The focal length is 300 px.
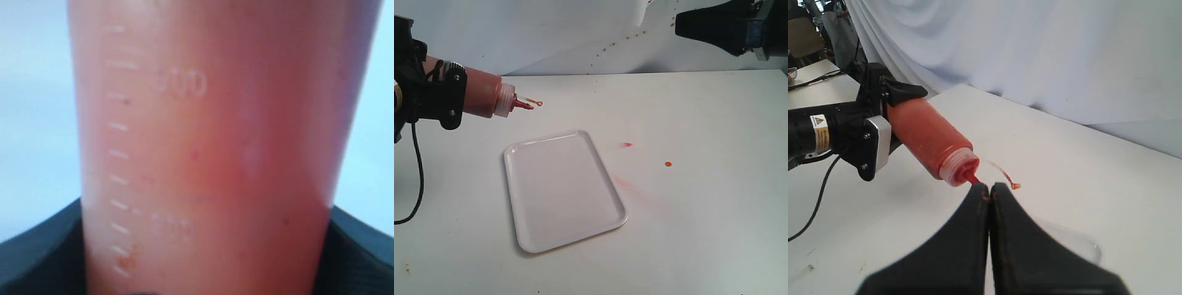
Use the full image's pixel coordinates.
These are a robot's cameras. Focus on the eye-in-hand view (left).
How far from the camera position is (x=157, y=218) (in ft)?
0.230

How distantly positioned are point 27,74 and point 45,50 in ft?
0.119

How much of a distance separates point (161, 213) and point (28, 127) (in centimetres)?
38.0

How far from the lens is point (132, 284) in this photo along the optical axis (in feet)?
0.254

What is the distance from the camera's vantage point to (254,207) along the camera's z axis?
0.068 m

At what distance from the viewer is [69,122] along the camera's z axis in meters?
0.405

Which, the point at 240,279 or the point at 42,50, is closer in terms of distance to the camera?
the point at 240,279

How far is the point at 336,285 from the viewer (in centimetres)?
8.3

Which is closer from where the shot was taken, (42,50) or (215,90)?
(215,90)

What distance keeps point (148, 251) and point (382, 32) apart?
285mm

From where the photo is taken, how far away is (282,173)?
0.068 m

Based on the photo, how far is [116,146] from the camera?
0.233 ft

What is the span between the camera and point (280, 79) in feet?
0.202

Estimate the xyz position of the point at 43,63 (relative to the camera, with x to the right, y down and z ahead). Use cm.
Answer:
(-18.1, -8.3, 36.4)

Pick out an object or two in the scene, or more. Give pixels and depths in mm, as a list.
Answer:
- bottle wall [209,153]: 64 mm

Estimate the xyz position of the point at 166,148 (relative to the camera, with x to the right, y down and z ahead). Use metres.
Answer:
(-0.006, 0.003, 0.065)
